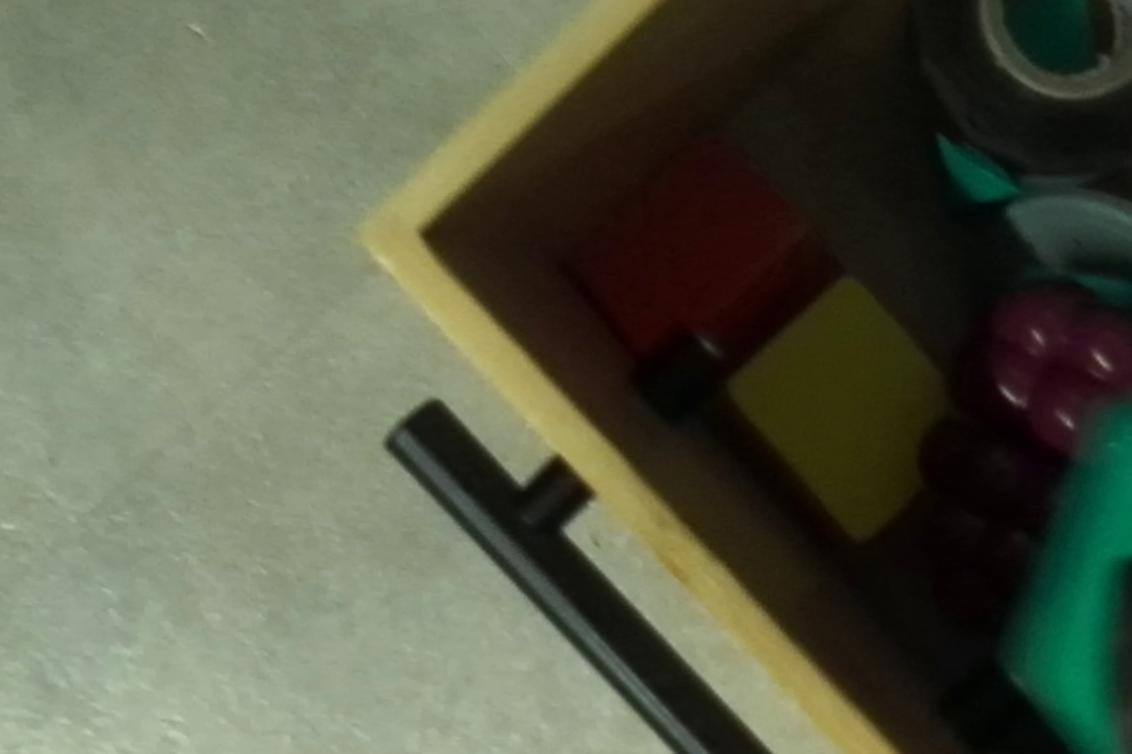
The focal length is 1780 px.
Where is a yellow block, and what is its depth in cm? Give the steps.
Pixel: (841, 394)
Endpoints: (784, 329), (917, 484)
Apparent size = √((917 - 784)² + (484 - 329)²) = 204 px
Actual size ≈ 4.0 cm
Depth = focal length · actual size / apparent size = 1780 · 4.0 / 204 = 34.9 cm
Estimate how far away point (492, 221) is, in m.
0.251
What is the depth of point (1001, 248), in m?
0.367
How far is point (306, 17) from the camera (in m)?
0.367
